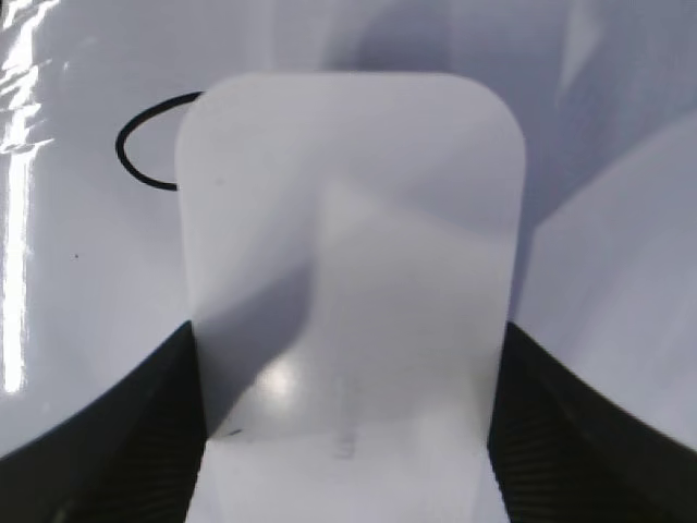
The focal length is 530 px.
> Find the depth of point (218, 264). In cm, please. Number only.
10.0
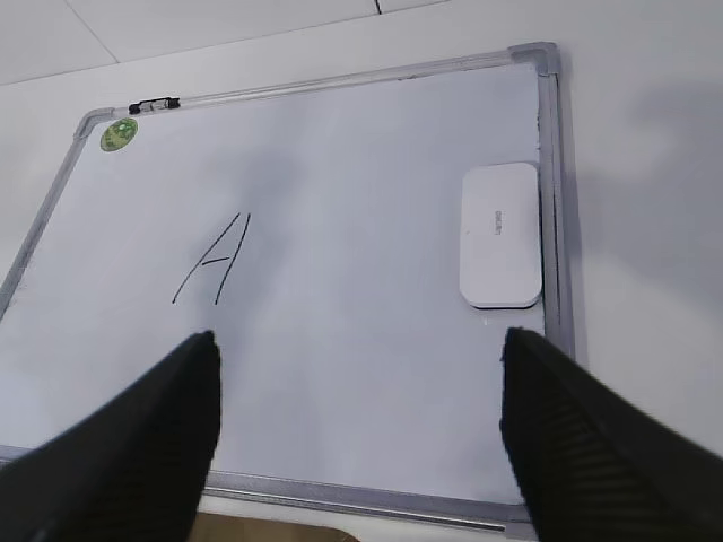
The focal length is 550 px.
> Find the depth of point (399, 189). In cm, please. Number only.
54.0
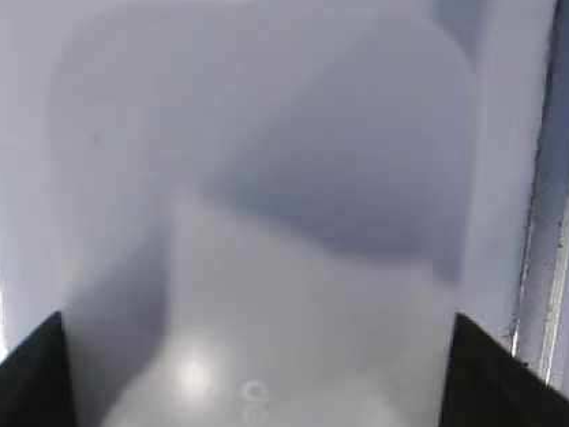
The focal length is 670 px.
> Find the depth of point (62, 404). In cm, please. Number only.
10.3
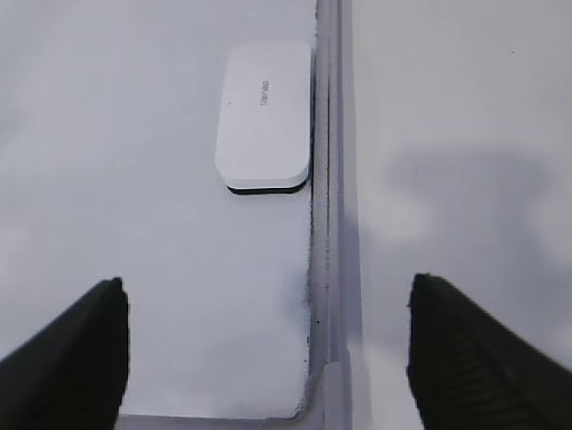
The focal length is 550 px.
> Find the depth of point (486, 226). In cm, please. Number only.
34.0
